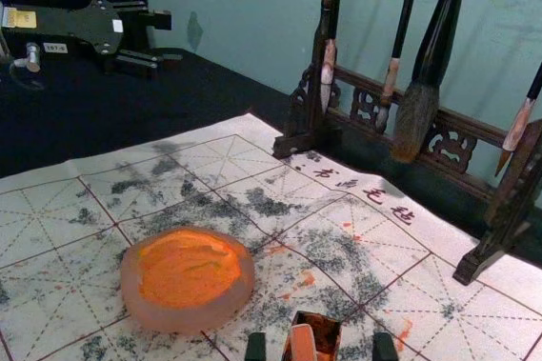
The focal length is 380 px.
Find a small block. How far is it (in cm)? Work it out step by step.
Position in the image: (301, 333)
Endpoints: (291, 352), (316, 348)
Apparent size = √((316 − 291)² + (352 − 348)²) = 25 px
Real size ≈ 1.1 cm
Depth = focal length × real size ÷ apparent size = 380 × 1.1 ÷ 25 = 16.7 cm
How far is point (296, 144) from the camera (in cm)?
45.1
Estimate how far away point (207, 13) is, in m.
0.719
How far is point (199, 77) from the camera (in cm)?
66.4
